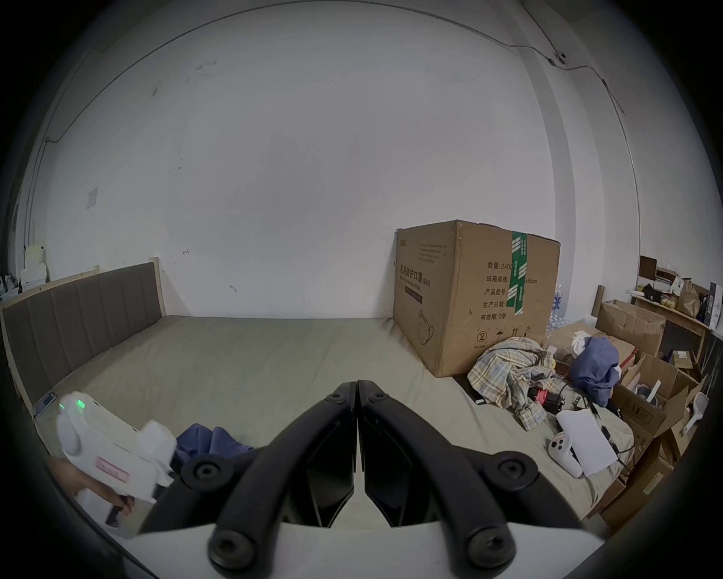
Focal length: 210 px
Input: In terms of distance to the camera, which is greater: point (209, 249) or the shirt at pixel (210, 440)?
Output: The more distant is point (209, 249).
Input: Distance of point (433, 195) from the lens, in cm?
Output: It's about 110.2 cm away.
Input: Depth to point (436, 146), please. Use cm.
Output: Its depth is about 103.7 cm.
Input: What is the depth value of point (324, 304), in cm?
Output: 117.5 cm or so.
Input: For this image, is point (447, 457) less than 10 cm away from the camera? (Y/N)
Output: Y
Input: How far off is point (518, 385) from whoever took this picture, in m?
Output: 0.448 m, roughly.
